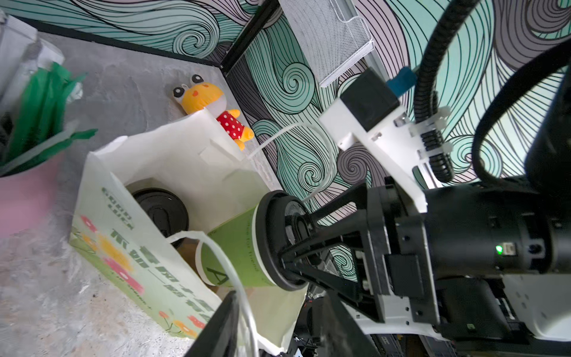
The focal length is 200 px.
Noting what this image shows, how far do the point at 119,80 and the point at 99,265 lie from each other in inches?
14.35

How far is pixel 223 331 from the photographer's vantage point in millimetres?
67

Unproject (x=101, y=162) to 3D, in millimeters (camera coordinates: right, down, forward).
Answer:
(-119, -13, 133)

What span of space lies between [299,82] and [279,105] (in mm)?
98

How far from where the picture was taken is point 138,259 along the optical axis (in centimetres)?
19.3

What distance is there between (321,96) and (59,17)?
619 mm

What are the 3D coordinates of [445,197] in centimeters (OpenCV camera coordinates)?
(10.9, 0.9, 13.3)

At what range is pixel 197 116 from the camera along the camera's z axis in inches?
9.20

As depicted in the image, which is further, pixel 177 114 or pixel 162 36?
pixel 162 36

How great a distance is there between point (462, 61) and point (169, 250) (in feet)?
2.21

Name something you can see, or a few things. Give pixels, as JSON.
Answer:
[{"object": "handle strap", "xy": [228, 262]}]

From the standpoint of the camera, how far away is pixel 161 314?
0.891 feet

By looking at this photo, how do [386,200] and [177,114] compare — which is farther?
[177,114]

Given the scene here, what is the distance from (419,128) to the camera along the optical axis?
137 mm

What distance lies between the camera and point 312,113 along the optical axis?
0.67 m

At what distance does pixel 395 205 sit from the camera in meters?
0.13

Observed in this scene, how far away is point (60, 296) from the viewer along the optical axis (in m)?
0.27

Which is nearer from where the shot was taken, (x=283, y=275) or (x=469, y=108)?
(x=283, y=275)
